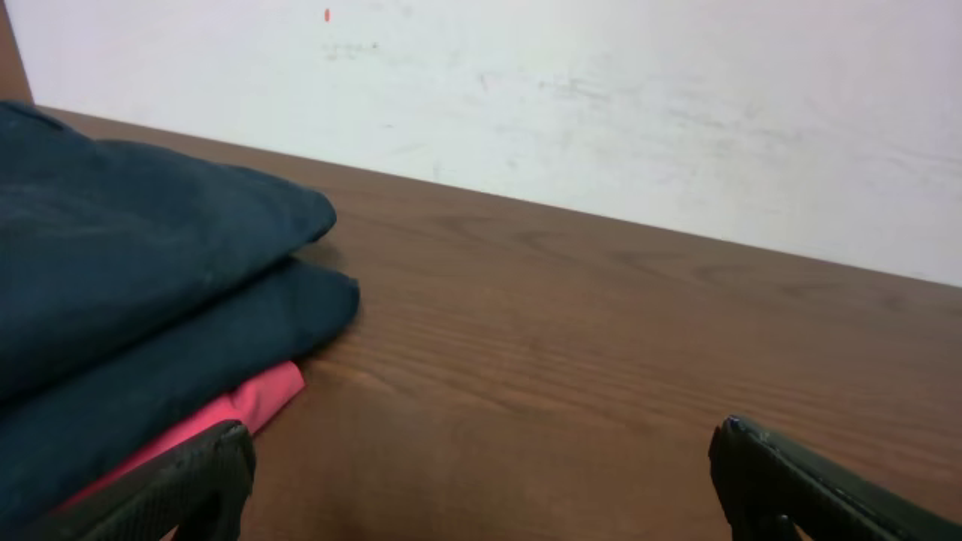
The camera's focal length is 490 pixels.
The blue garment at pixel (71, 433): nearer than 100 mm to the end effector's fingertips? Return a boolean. false
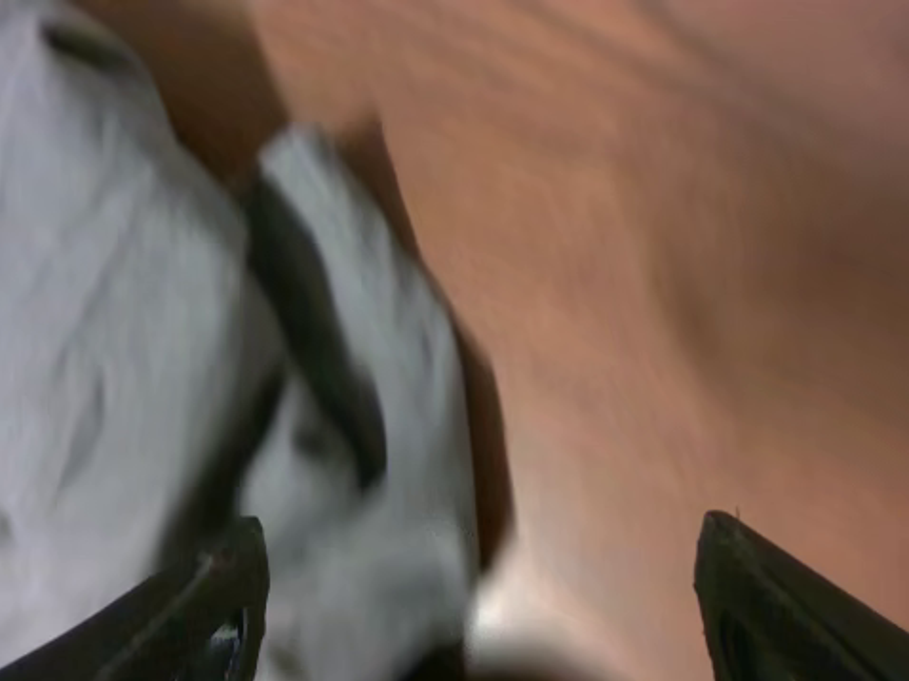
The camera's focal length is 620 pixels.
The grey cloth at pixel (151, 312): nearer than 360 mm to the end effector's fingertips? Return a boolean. true
